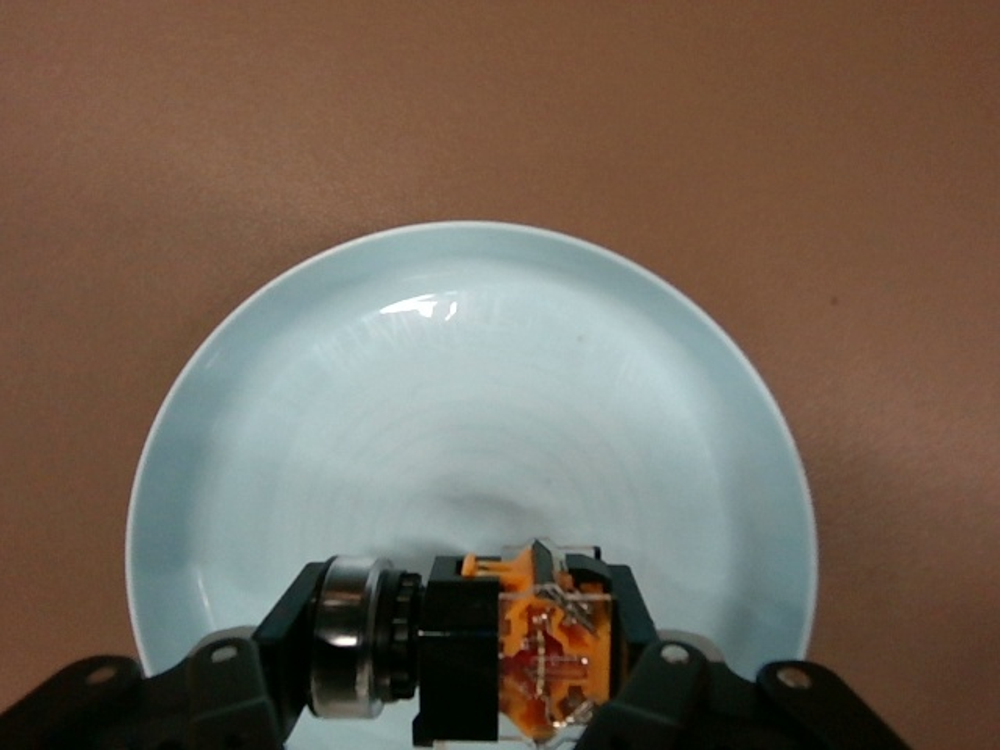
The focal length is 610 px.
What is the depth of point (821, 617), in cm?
18.1
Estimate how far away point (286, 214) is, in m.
0.18
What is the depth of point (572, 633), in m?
0.12
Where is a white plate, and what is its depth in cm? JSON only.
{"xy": [460, 386], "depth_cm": 17.6}
